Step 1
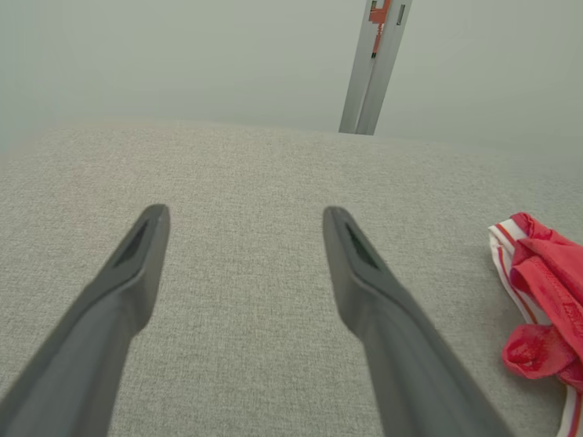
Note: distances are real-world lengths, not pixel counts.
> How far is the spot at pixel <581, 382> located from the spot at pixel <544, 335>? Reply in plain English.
Somewhere around 28 mm.
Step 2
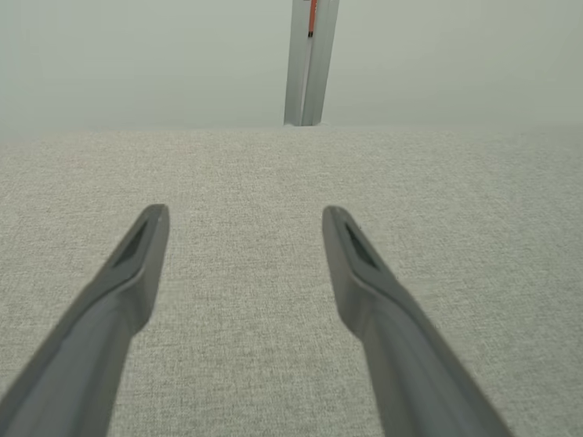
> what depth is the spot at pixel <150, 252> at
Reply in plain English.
Depth: 85 mm.
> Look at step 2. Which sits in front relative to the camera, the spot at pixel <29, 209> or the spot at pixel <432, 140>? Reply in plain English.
The nearer one is the spot at pixel <29, 209>.
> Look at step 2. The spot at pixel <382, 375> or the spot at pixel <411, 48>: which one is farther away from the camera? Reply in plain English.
The more distant is the spot at pixel <411, 48>.
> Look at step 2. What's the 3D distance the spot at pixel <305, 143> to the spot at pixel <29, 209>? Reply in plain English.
Straight line: 266 mm.
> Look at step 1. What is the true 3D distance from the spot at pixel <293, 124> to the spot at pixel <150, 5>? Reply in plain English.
Close to 367 mm.
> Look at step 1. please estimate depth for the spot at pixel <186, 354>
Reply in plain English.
It's roughly 220 mm from the lens.
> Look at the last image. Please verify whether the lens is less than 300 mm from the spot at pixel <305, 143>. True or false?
false
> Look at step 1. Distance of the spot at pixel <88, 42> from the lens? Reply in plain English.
Depth: 684 mm.
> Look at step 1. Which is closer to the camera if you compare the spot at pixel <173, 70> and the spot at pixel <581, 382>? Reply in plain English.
The spot at pixel <581, 382>, I think.
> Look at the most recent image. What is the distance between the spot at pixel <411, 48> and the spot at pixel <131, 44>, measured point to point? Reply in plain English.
They're about 511 mm apart.
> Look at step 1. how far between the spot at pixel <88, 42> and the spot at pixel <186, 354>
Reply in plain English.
They're about 715 mm apart.
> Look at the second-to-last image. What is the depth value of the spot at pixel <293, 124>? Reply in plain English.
It's roughly 820 mm from the lens.
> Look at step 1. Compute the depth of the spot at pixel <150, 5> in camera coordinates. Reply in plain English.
It's roughly 659 mm from the lens.
